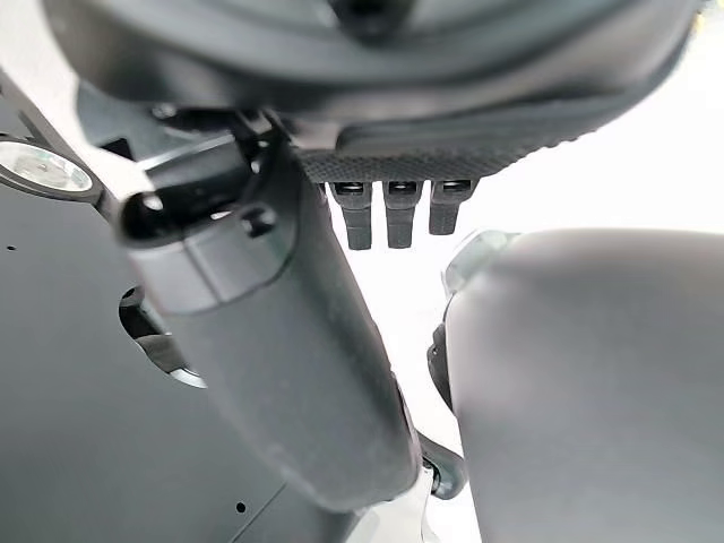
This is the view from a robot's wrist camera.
How much further from the camera does pixel column 484, row 372 appear to be than pixel column 246, row 105?
0.077 meters more distance.
How much further from the camera does pixel column 468, row 338 appear to be than pixel column 363, row 382?
0.068 meters more distance.
How much further from the camera does pixel column 603, row 501 appear to be than pixel column 279, row 330?
0.022 meters more distance.
I'd like the distance from the camera to pixel column 389, row 20.
Roughly 0.041 meters.
What distance separates pixel column 603, row 501 from pixel column 389, row 20?
About 0.113 meters.
I'm wondering how far pixel column 363, row 382 is from pixel column 279, row 330.
Around 0.026 meters.
